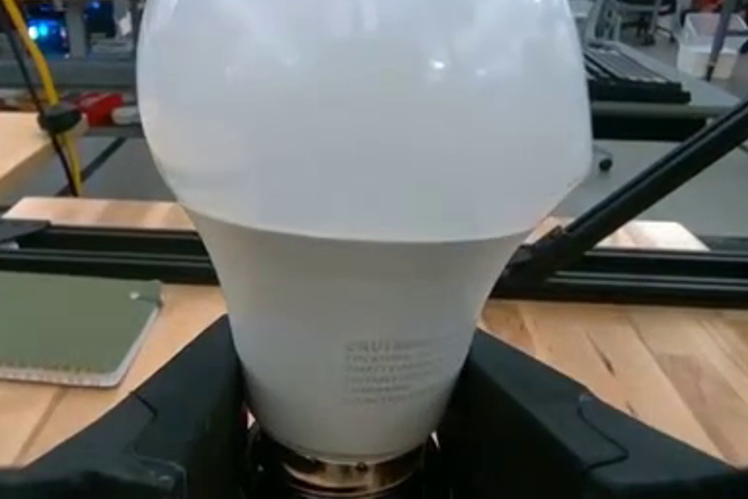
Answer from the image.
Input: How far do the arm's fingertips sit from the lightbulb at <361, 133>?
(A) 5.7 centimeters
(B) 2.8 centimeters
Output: A
